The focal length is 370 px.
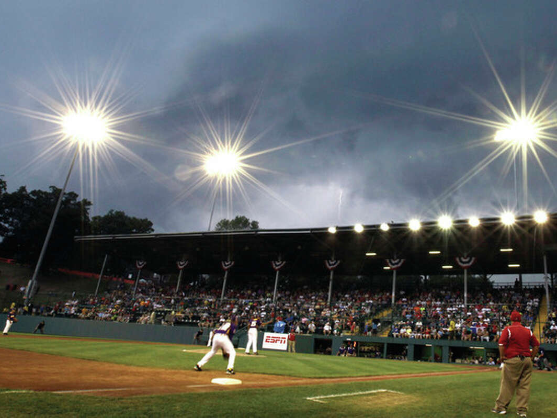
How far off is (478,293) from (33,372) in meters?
36.7

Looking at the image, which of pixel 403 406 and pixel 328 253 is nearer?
pixel 403 406

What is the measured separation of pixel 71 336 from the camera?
108 ft

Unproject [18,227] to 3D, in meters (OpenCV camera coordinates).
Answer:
(-40.70, 2.90, 59.81)

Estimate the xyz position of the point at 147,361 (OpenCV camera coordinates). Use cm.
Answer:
(-458, 536, 1330)

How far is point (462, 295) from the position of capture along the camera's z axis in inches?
1385

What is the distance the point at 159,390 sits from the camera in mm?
7086

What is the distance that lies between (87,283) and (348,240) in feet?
147

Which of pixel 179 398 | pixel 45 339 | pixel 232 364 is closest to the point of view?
pixel 179 398

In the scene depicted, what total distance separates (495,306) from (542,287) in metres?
11.2

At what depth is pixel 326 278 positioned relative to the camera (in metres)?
47.9

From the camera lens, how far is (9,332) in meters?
31.7

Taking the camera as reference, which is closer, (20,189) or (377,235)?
(377,235)

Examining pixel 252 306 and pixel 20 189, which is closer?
pixel 252 306

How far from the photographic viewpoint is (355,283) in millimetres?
44460

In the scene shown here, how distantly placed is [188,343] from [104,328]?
8022 millimetres

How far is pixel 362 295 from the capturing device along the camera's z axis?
38382 millimetres

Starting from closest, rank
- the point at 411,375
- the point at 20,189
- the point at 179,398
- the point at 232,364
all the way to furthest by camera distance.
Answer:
the point at 179,398 < the point at 232,364 < the point at 411,375 < the point at 20,189

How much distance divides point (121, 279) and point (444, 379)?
59.4 m

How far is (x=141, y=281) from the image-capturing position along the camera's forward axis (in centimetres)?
6177

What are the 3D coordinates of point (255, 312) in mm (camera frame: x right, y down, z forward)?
(-2036, 9301, 33632)

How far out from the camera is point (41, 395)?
575 cm

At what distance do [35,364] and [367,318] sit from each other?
77.6ft
